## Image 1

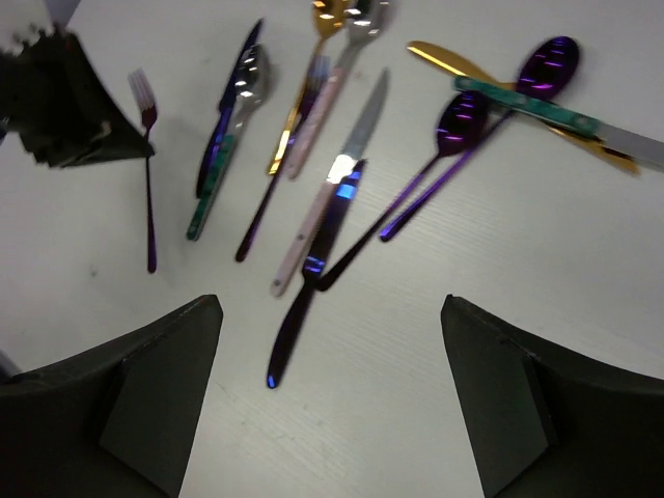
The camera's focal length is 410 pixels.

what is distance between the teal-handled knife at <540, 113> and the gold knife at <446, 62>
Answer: I'd say 97 millimeters.
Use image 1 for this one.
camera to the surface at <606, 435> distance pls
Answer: Somewhere near 58 millimeters.
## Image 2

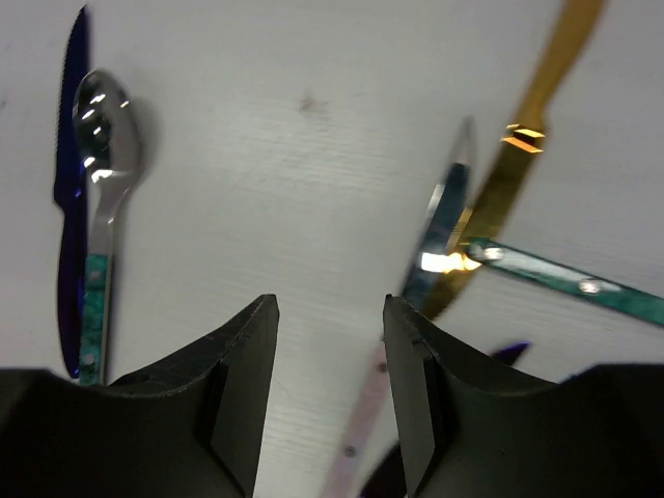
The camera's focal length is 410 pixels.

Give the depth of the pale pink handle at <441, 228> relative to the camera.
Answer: Looks like 211 millimeters.
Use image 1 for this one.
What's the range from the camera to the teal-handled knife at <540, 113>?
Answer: Roughly 310 millimeters from the viewpoint.
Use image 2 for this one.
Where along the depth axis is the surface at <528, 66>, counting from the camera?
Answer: It's about 207 millimeters away.
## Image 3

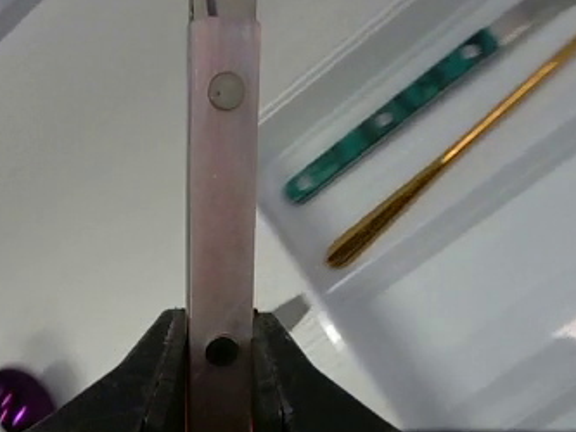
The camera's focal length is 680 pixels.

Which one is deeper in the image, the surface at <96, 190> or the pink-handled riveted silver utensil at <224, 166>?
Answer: I think the surface at <96, 190>.
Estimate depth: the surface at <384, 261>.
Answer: Close to 303 millimeters.
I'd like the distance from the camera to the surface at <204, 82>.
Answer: 113 millimeters, roughly.
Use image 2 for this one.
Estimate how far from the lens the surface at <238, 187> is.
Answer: Maybe 228 millimeters.
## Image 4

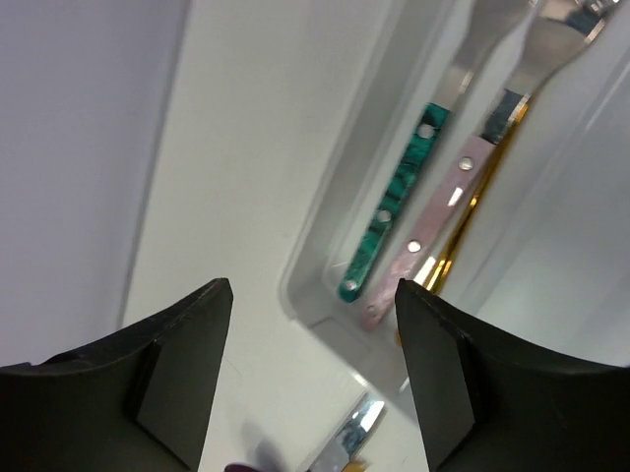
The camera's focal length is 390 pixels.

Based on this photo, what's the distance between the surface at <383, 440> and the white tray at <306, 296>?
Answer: roughly 102 millimeters
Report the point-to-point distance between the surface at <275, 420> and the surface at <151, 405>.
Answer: Just about 234 millimeters.
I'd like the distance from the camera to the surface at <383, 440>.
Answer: That's 234 millimeters.
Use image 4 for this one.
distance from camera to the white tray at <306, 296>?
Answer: Around 221 millimeters.
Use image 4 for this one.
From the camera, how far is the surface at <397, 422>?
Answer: Approximately 226 millimeters.
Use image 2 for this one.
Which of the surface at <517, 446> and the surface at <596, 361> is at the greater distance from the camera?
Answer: It's the surface at <596, 361>.
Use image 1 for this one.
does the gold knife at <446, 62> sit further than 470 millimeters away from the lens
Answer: No
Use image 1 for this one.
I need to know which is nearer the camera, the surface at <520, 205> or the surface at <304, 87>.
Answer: That would be the surface at <520, 205>.
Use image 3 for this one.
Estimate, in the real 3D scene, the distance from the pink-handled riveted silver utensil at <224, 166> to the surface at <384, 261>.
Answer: 198 millimeters or so.
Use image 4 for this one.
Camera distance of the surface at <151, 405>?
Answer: It's roughly 81 millimeters from the lens.
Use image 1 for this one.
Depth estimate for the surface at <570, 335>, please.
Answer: Depth: 282 millimeters.
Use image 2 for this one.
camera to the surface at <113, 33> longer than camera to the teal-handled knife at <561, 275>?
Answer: Yes
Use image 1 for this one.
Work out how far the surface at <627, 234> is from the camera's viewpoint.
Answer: Roughly 283 millimeters from the viewpoint.
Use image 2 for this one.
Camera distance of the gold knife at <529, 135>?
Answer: The camera is 206 millimeters from the gold knife at <529, 135>.
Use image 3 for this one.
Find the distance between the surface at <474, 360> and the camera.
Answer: Roughly 285 millimeters.
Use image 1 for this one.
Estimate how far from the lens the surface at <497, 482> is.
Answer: Estimated at 98 millimeters.
